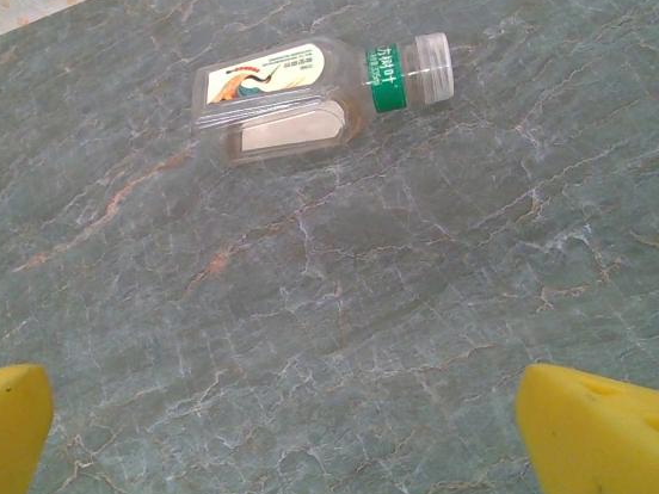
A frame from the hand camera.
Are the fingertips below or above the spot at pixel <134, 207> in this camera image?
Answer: below
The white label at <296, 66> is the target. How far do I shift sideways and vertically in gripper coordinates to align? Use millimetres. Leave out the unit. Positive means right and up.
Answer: (9, 28)
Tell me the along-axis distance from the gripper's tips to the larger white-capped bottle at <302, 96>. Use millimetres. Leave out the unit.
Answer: 211
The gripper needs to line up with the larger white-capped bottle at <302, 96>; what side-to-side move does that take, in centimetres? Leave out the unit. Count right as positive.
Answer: 1.2
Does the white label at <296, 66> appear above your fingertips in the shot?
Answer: yes
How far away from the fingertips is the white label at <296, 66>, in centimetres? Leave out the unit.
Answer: 22.6
